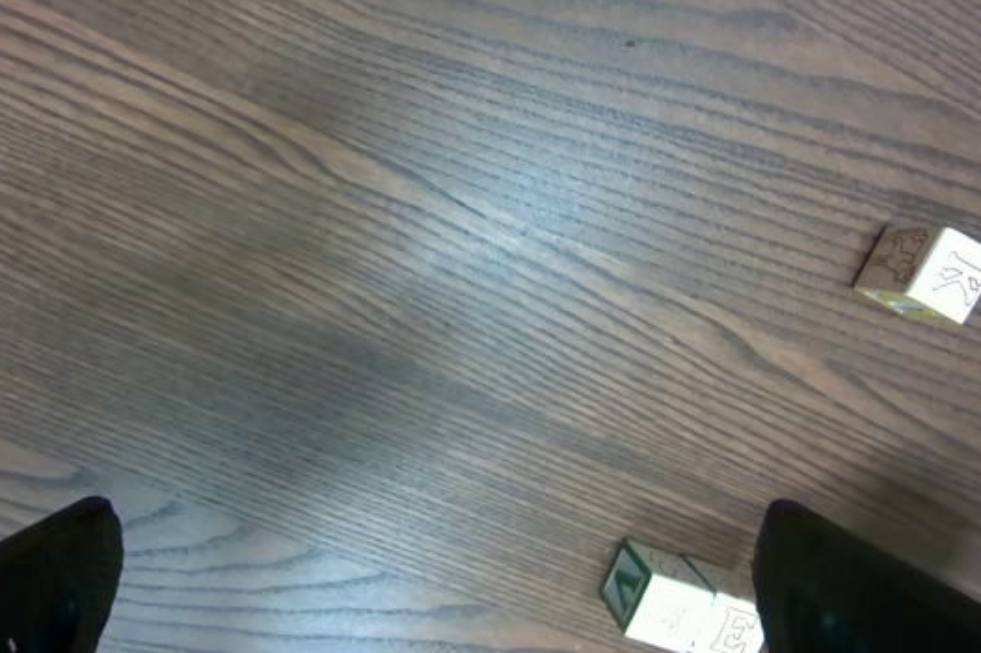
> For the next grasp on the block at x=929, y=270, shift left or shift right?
right
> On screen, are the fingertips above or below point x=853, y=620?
above
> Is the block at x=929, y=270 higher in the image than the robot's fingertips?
yes
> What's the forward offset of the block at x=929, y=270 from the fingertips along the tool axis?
15cm
